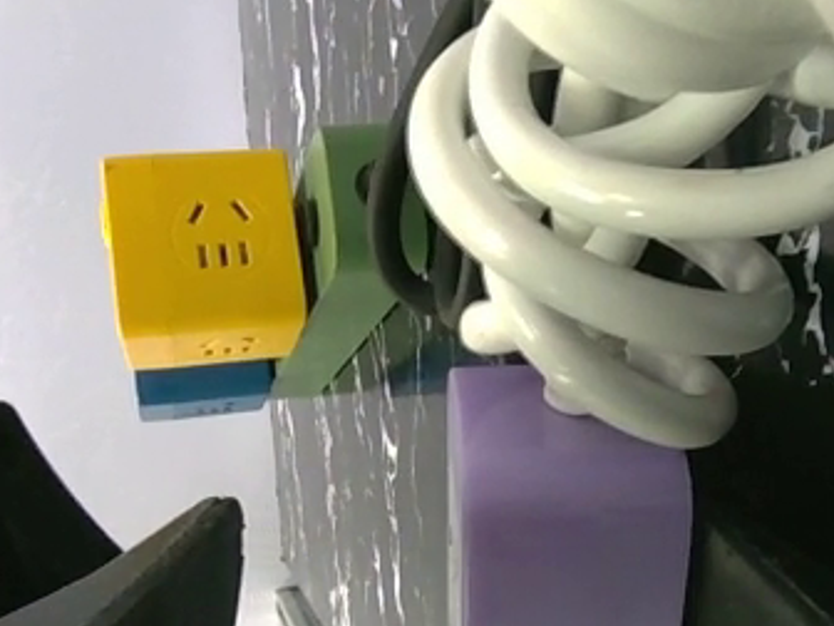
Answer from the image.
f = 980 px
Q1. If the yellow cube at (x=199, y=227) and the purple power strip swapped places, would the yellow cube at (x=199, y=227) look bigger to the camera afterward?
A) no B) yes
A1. B

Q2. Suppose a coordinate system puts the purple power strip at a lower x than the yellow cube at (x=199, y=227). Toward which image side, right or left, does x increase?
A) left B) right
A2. A

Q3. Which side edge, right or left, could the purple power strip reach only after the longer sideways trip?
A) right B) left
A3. B

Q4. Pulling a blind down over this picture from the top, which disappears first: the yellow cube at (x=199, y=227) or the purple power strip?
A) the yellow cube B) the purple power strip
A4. A

